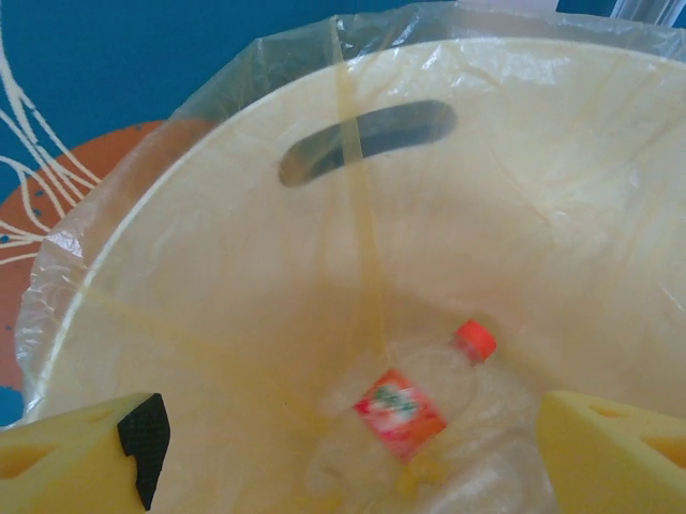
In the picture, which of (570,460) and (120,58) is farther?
(120,58)

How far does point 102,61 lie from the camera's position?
12.1cm

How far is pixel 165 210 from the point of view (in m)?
0.150

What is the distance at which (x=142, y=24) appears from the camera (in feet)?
0.400

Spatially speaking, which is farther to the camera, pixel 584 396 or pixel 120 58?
pixel 120 58

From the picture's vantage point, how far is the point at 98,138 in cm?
13.4

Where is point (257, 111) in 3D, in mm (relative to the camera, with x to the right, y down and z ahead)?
(-31, -53, 154)

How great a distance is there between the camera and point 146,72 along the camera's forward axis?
5.16 inches

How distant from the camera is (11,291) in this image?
14.7cm

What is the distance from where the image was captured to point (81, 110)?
0.126 m

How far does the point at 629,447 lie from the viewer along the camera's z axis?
0.215ft

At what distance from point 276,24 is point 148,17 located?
0.148 feet

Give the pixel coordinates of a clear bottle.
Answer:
(413, 407)

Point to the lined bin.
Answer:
[515,171]

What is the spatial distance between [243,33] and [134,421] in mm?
126

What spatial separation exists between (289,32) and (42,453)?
145 mm

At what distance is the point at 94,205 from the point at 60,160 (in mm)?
18

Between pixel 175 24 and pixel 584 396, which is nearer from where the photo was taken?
pixel 584 396

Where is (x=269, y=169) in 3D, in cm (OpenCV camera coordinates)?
(-3.0, -3.5, 17.0)
